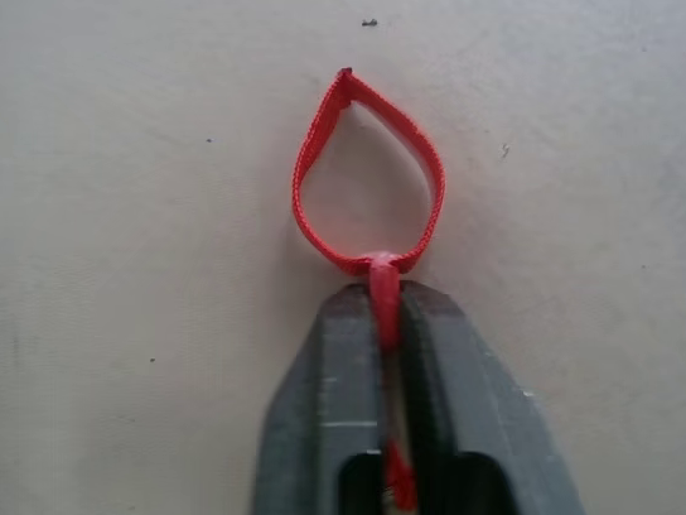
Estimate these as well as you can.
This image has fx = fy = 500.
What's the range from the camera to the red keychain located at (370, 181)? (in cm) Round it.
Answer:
11 cm
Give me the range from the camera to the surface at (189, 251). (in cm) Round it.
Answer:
11 cm
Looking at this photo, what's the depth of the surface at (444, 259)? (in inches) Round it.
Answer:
4 in
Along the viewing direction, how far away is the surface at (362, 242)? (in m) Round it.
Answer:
0.11 m
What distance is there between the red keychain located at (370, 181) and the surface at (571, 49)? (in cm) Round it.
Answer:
5 cm
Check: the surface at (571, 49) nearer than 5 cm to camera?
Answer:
No
